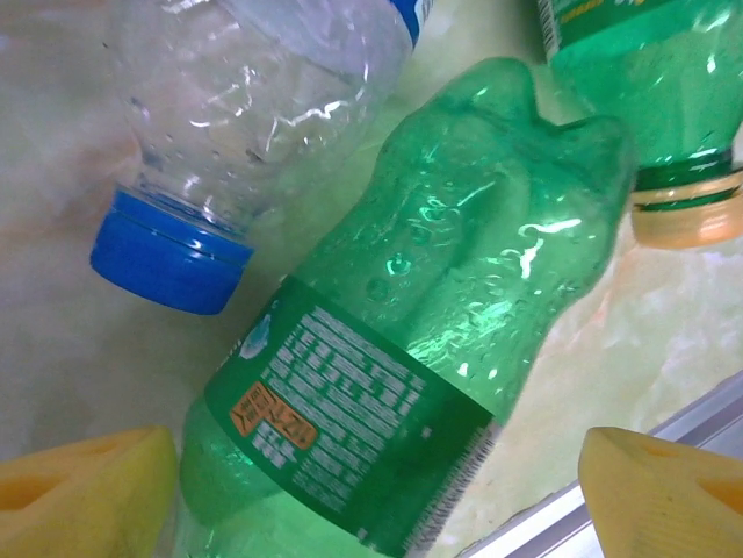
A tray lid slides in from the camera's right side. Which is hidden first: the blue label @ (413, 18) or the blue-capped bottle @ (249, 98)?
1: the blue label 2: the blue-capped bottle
1
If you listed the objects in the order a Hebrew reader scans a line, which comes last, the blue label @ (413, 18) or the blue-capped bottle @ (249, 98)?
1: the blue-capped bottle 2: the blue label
1
